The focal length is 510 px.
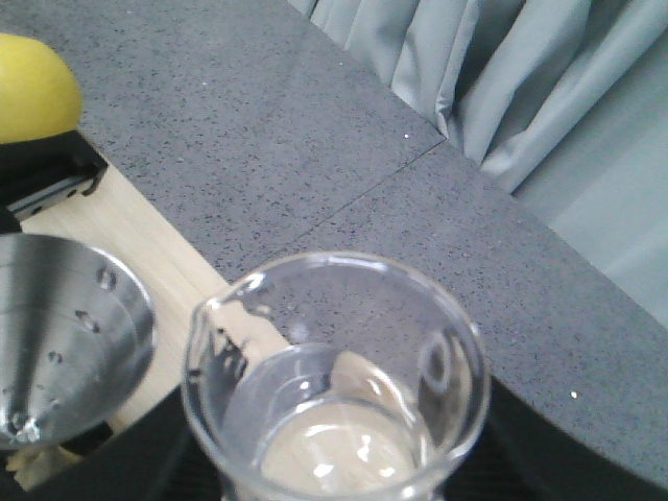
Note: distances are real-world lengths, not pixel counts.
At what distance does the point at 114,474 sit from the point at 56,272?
0.061 meters

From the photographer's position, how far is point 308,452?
0.121 metres

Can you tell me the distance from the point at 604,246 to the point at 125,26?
18.60 inches

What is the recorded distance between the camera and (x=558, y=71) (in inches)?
17.85

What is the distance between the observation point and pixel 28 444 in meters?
0.096

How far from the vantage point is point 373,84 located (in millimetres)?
533

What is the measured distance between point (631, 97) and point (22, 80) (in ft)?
1.510

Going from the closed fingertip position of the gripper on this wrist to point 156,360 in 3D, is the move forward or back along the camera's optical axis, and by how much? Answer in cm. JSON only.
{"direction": "forward", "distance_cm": 12.4}

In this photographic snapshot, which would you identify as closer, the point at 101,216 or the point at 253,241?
the point at 101,216

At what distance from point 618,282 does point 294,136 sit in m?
0.335

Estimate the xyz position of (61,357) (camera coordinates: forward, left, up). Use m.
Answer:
(0.113, 0.060, -0.026)

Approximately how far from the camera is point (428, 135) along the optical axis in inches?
20.36

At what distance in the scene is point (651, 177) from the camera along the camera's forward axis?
0.460 m

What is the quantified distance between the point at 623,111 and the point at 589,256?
0.458 ft

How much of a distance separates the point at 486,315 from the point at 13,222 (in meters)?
0.323

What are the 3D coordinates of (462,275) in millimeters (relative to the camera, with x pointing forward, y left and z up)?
(406, -99, -28)

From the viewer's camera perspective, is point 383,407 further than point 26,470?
No

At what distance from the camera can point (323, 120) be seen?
454 millimetres

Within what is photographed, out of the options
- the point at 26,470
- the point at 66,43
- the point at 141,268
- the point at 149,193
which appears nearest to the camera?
the point at 26,470

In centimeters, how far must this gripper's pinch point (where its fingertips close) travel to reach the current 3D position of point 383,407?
1.4

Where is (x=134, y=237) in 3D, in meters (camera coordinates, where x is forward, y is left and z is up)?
(0.277, 0.110, 0.001)

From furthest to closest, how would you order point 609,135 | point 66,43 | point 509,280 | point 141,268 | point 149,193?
point 609,135, point 509,280, point 66,43, point 149,193, point 141,268

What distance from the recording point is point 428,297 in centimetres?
10.2

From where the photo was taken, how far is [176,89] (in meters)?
0.397

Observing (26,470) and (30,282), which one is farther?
(26,470)

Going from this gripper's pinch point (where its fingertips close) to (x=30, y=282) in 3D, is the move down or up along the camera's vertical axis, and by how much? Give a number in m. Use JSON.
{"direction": "up", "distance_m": 0.023}

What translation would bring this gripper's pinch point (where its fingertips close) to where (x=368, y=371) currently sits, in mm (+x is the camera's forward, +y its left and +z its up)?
(3, -7, 1)
